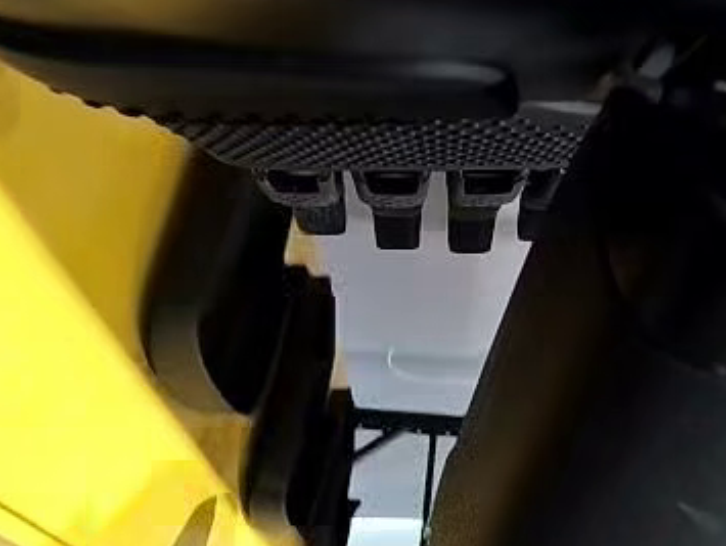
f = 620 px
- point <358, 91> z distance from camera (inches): 2.6
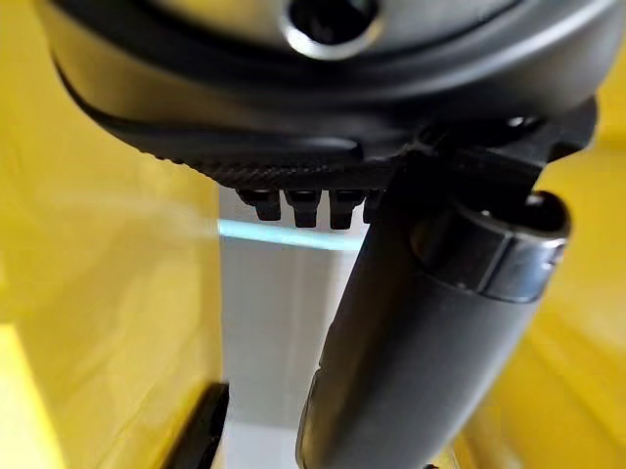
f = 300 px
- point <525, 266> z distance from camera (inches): 2.1
